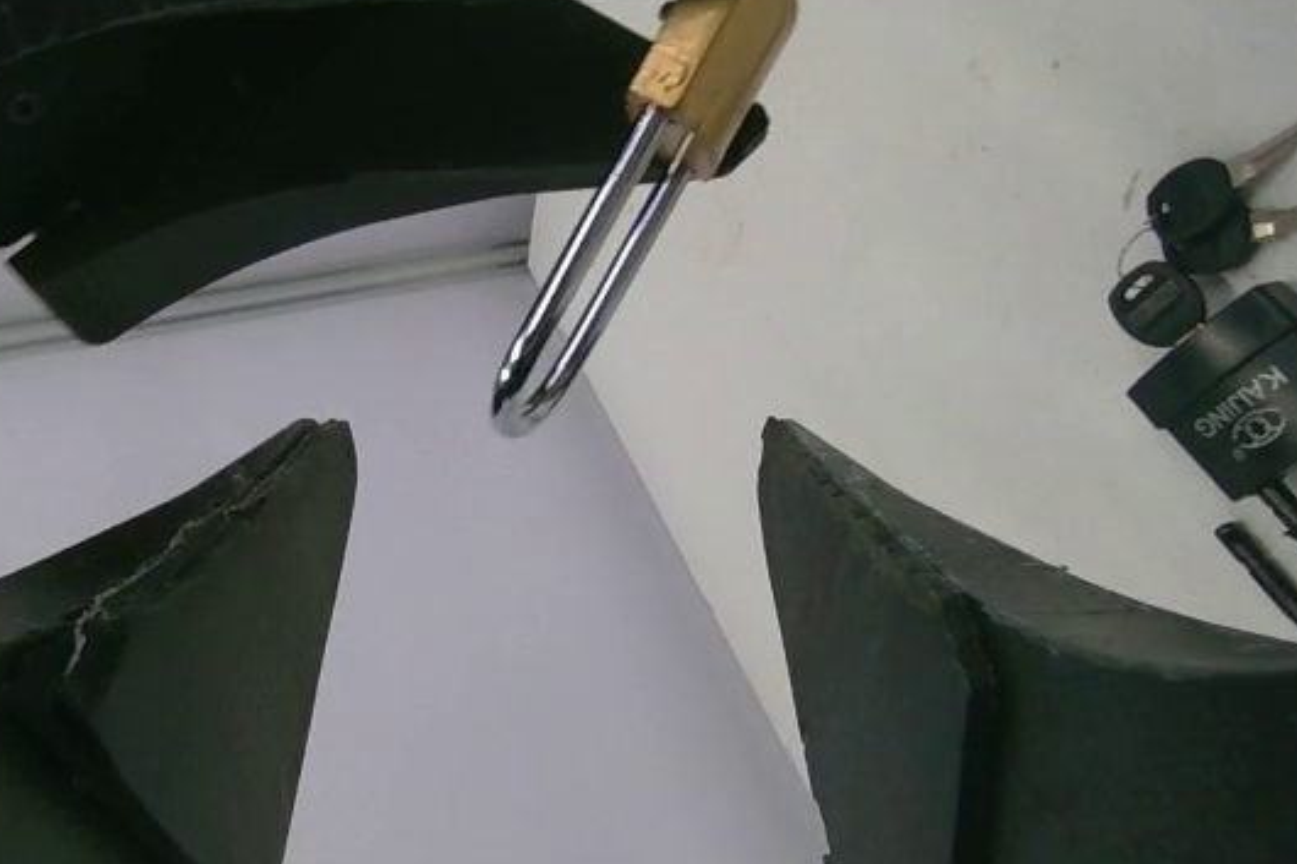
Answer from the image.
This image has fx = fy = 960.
[INFO] breadth of the key at [1156, 302]: 1.1 inches
[INFO] range to the black padlock at [1244, 392]: 11.6 inches
[INFO] lens-to-key at [1156, 302] distance: 12.8 inches
[INFO] distance between the black padlock at [1244, 392] and the key at [1156, 302]: 1.6 inches
